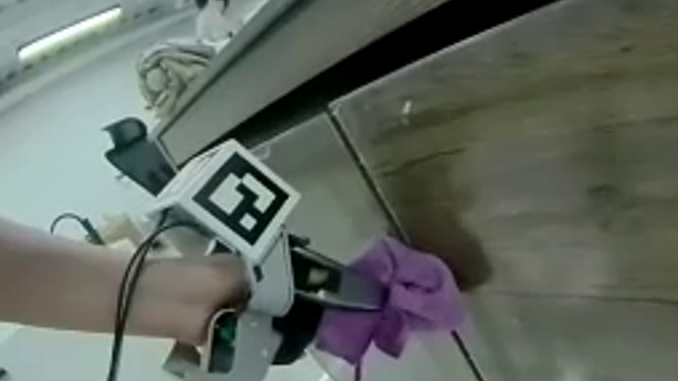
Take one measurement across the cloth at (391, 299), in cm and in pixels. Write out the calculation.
Actual size: about 12.8 cm
Edges: (315, 343), (447, 268)
Size in the image = sqrt((447 - 315)^2 + (343 - 268)^2) = 152 px
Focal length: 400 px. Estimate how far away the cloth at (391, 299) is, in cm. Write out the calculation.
Depth = focal length * actual size / size in the image = 400 * 12.8 / 152 = 33.7 cm
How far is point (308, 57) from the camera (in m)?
0.289
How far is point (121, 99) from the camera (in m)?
4.385
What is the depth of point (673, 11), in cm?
14.6
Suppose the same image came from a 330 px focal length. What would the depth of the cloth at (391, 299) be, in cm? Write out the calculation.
Depth = focal length * actual size / size in the image = 330 * 12.8 / 152 = 27.8 cm
